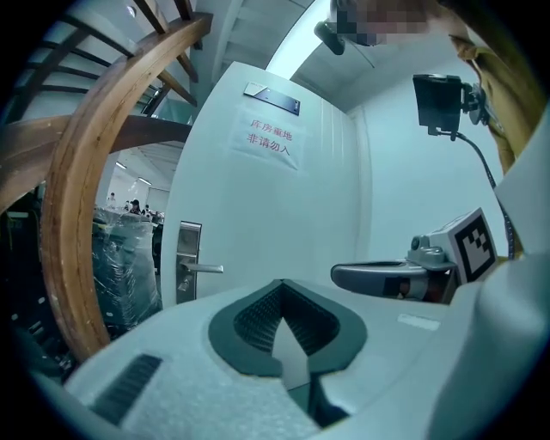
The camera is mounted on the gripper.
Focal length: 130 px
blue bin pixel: No blue bin visible.
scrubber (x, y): No scrubber visible.
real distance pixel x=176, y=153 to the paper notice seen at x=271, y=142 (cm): 284
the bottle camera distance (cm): Not in frame.
